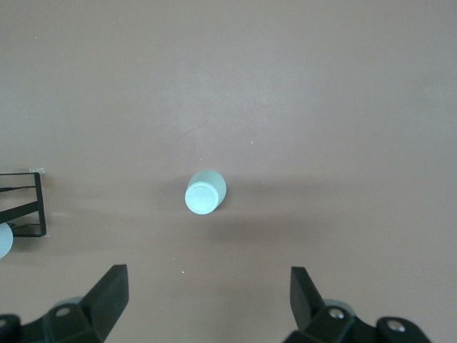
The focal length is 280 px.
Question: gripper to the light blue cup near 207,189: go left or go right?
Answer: Left.

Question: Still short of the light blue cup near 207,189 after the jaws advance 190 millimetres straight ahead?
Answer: Yes.

